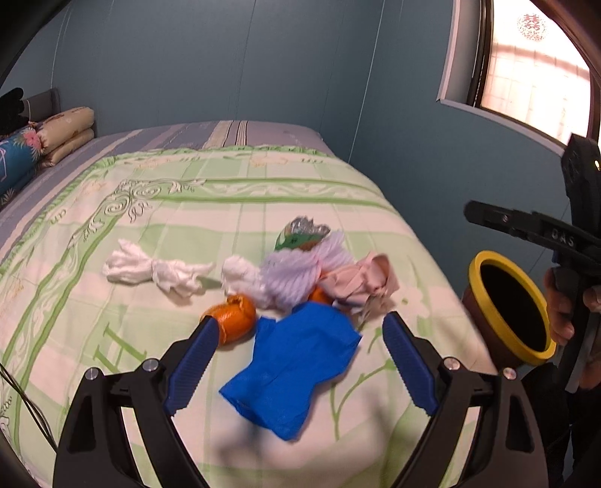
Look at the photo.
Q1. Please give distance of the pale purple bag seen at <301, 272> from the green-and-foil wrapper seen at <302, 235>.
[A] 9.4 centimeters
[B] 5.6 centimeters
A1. [B]

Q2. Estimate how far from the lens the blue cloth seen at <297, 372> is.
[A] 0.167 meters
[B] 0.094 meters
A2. [A]

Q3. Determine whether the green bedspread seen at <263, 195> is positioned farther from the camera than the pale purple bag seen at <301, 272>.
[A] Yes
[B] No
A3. [A]

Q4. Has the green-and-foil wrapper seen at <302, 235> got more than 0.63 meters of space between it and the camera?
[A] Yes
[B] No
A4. [B]

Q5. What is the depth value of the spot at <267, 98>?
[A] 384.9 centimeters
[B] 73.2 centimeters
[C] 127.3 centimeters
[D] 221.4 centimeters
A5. [C]

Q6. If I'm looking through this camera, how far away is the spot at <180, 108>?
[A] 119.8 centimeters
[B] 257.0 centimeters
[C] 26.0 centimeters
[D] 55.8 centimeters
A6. [A]

